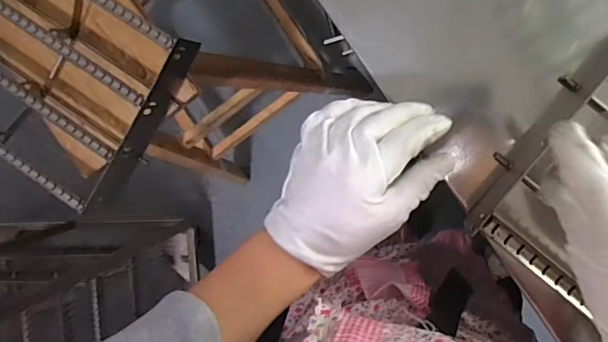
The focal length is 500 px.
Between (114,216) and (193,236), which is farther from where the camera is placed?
(193,236)

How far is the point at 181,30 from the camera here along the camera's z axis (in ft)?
4.483

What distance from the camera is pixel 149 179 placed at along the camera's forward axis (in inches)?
49.30

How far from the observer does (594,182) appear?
263 mm

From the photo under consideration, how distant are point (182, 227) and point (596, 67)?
1076 millimetres

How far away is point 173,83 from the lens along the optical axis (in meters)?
0.649

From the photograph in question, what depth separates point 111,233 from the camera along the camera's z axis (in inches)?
58.61

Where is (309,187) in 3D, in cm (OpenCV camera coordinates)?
(0.5, 1.0, 33.4)

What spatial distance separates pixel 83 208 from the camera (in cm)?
65.0

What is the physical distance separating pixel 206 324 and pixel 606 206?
24.5 cm

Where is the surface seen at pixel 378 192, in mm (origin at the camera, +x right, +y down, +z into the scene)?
(48, 14, 317)

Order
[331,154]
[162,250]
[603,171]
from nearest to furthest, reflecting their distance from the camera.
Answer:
[603,171], [331,154], [162,250]

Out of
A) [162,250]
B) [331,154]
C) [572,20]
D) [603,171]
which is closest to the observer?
[603,171]

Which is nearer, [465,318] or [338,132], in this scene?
[338,132]

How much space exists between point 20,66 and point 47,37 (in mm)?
123

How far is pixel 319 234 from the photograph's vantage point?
332 mm

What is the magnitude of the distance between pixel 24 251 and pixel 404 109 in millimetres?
1229

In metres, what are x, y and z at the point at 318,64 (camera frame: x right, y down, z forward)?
(0.034, -0.230, 1.076)

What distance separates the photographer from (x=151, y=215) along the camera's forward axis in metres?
1.251

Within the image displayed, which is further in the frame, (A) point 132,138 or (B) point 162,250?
(B) point 162,250

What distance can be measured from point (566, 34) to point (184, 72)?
629 mm

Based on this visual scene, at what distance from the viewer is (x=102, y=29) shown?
2.226 ft

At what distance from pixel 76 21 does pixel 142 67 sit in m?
0.098
